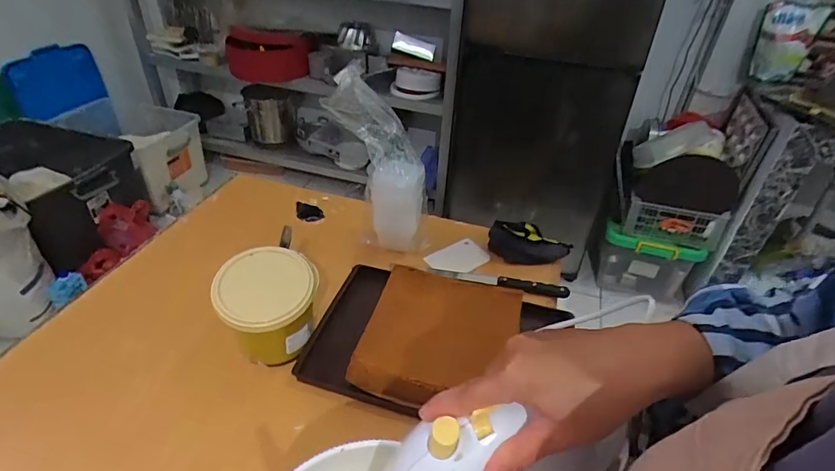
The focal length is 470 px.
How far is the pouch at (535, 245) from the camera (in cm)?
87.2
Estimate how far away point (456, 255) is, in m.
0.86
